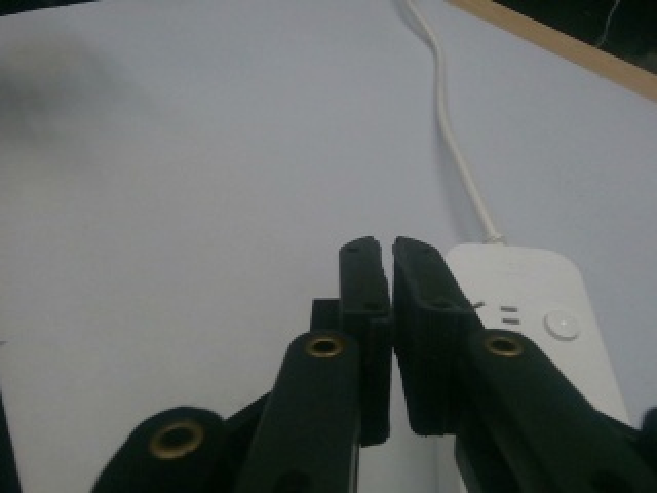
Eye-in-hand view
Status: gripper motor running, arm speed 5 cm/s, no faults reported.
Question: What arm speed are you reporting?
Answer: My arm speed is 5 cm/s.

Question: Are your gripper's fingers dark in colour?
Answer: Yes, my gripper's fingers are dark.

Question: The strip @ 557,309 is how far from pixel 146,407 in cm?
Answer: ~18.7 cm.

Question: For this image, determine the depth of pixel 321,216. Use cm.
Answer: ~27.6 cm.

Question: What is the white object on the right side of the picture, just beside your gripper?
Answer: It is a power strip.

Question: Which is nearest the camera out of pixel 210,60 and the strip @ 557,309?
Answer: The strip @ 557,309.

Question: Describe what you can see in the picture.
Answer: My dark gripper is in front of a pale surface, with a white power strip and its white cord lying on the right.

